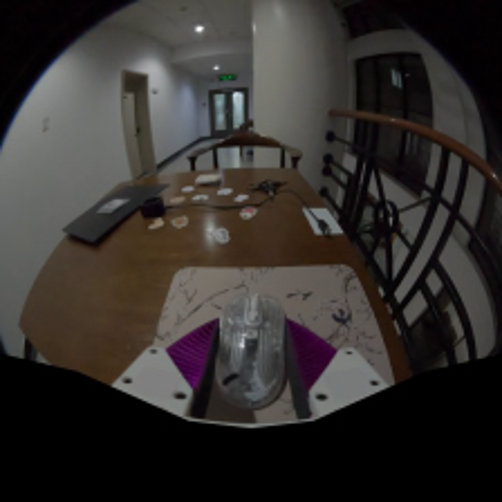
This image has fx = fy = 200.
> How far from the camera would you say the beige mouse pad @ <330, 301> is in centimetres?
The range from the camera to the beige mouse pad @ <330, 301> is 22.8 centimeters.
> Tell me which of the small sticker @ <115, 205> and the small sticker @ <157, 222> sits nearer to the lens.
Between the small sticker @ <115, 205> and the small sticker @ <157, 222>, the lens is nearest to the small sticker @ <157, 222>.
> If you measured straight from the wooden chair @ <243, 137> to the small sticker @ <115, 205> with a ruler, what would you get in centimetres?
Going straight from the wooden chair @ <243, 137> to the small sticker @ <115, 205> covers 103.5 centimeters.
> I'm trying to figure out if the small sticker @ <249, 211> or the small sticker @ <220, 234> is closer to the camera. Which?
Between the small sticker @ <220, 234> and the small sticker @ <249, 211>, the nearer to the camera turns out to be the small sticker @ <220, 234>.
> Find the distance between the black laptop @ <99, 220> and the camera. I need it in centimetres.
In camera coordinates, the black laptop @ <99, 220> has a depth of 38.8 centimeters.
